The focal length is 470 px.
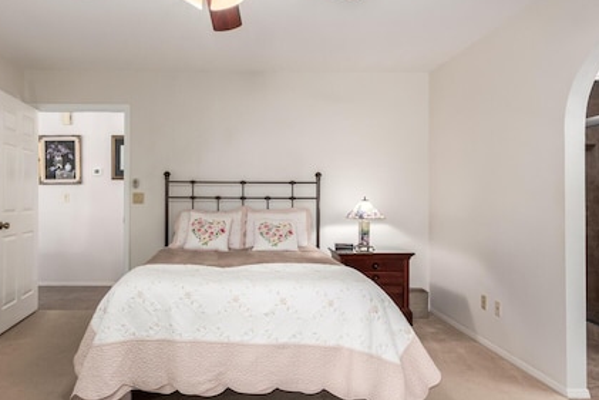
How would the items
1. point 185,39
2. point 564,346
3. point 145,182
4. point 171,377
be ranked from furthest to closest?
point 145,182 → point 185,39 → point 564,346 → point 171,377

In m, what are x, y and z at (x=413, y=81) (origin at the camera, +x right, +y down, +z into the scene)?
(1.15, -1.22, 4.97)

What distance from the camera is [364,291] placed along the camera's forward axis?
257 cm

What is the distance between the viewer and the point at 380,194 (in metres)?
4.92

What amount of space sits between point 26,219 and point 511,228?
13.3 ft

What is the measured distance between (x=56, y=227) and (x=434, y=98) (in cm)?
467

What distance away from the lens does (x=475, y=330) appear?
13.0 feet

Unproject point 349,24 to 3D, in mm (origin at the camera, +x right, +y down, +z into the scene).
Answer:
(357, -1299, 3525)

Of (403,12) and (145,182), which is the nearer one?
(403,12)

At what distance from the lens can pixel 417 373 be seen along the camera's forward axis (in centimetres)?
253

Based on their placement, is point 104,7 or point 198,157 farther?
point 198,157

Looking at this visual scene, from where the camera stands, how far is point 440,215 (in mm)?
4722

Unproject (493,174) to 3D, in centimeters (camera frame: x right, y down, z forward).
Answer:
(145, -20, 372)

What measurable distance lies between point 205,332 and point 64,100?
327 centimetres

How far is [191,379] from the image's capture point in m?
2.38

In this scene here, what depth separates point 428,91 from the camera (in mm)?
4990

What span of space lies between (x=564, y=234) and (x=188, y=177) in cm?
320

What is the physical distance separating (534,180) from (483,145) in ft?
2.40

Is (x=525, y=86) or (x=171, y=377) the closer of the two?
(x=171, y=377)

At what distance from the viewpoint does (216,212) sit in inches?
170

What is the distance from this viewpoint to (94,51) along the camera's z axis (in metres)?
3.96

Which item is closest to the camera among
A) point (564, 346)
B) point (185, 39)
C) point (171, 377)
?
point (171, 377)

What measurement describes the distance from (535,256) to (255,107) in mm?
2808
